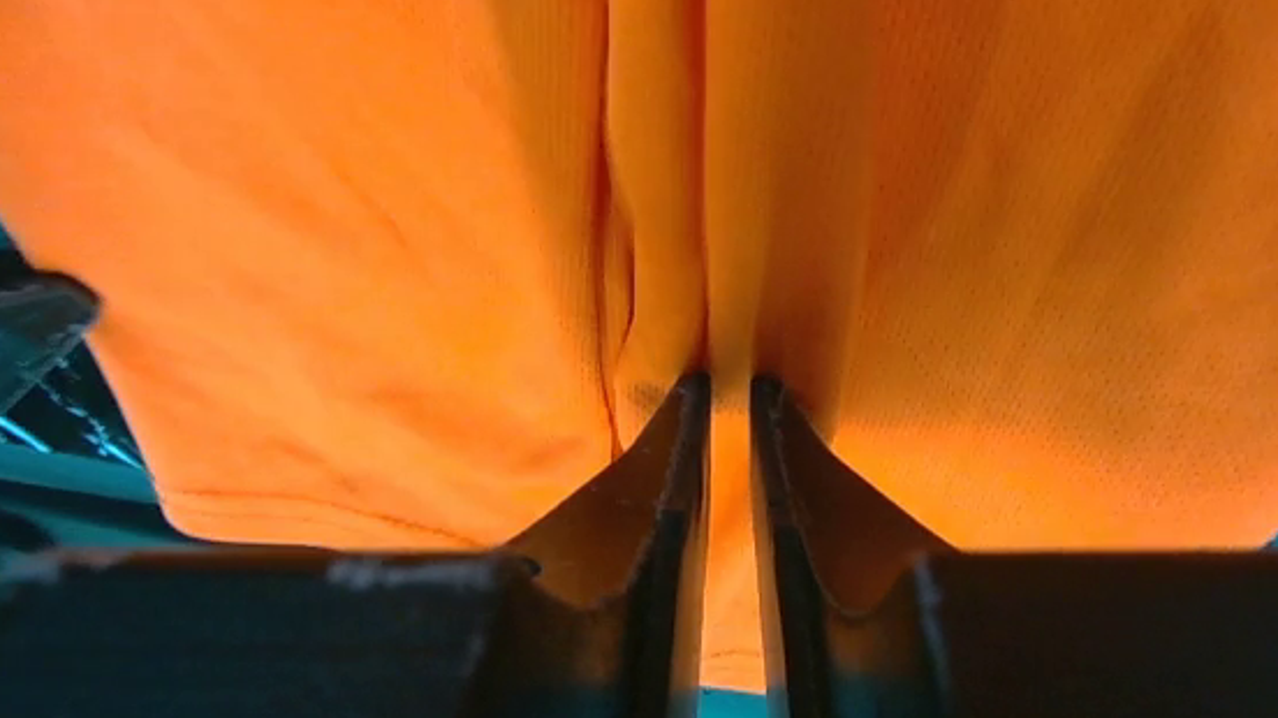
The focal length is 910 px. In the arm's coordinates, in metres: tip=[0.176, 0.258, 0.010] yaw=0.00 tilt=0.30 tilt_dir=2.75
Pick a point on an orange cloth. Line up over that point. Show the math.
Orange cloth: pixel (989, 77)
Where the gripper would land: (727, 396)
Offset right in the picture: about 0.032 m
Offset up in the picture: about 0.065 m
Picture right, in the arm's axes = (cos(yaw), sin(yaw)) = (cos(0.00), sin(0.00)) = (1.000, 0.000)
Picture up, in the arm's axes = (-sin(yaw), cos(yaw)) = (0.000, 1.000)
Move = offset right * picture right + offset up * picture up = 0.032 * (1.000, 0.000) + 0.065 * (0.000, 1.000) = (0.032, 0.065) m
Goal = tip + move = (0.176, 0.258) + (0.032, 0.065) = (0.208, 0.323) m
Length of the move = sqrt(0.032^2 + 0.065^2) = 0.072 m
Lined up before the move (within 0.02 m)? 0.072 >= 0.02, so no
